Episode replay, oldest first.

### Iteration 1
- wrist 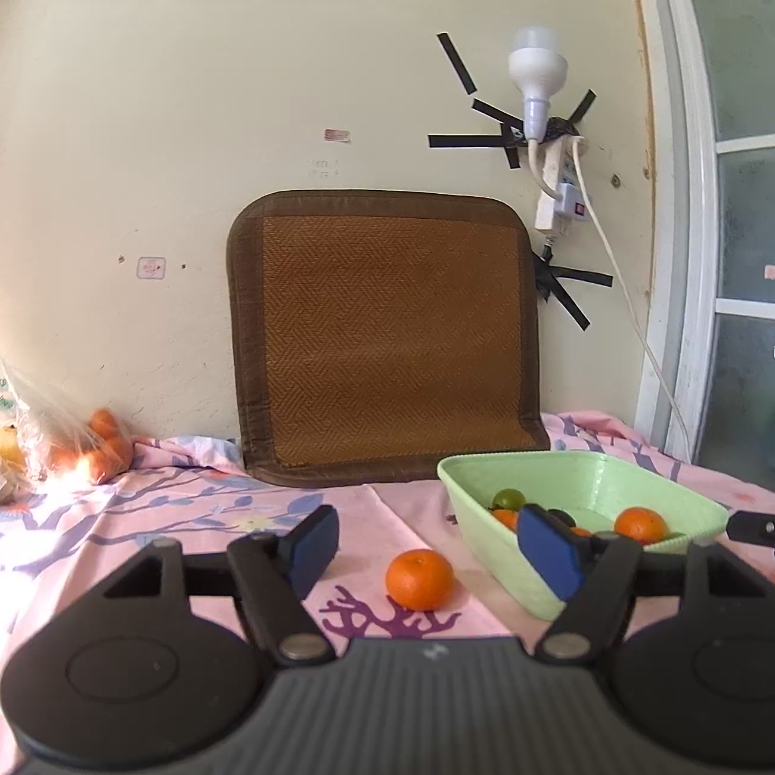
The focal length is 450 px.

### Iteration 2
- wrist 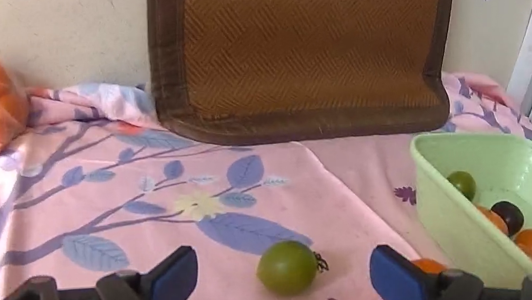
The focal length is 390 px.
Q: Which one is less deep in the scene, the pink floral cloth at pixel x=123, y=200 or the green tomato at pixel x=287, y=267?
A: That's the green tomato.
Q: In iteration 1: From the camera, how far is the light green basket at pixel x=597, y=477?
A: About 36.4 centimeters.
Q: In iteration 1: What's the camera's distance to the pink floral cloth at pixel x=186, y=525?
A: About 28.0 centimeters.
